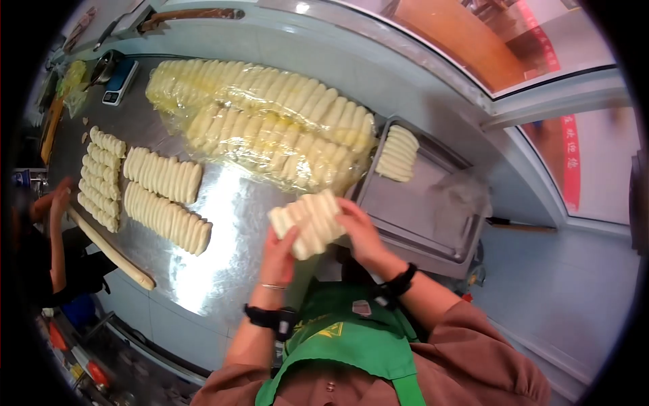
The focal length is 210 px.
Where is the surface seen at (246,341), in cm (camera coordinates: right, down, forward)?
(-15.7, 26.1, 30.7)

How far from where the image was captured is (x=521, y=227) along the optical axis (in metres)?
0.974

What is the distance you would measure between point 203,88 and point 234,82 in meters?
0.092

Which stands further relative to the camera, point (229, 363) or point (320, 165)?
point (320, 165)

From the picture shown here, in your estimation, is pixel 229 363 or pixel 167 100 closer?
pixel 229 363

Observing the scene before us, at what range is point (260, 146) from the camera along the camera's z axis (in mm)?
459

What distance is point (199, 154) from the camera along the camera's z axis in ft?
1.609

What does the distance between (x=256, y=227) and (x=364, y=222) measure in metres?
0.299

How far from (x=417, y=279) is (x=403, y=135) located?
39.9 cm

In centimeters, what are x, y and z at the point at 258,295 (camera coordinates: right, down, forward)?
(-13.3, 17.1, 34.6)

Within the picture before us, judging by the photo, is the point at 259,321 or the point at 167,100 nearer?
the point at 259,321

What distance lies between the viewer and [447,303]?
0.315 meters

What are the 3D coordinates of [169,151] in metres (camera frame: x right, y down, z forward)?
(-0.470, -0.153, 0.464)

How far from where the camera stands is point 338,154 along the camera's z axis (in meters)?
0.495

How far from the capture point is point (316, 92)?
0.470m

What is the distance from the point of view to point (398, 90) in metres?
0.420

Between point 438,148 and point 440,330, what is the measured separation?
54.1cm

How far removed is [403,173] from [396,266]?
0.293 m

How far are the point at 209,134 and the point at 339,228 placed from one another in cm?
39.2

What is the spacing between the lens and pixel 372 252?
0.377 m

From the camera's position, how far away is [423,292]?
334 mm
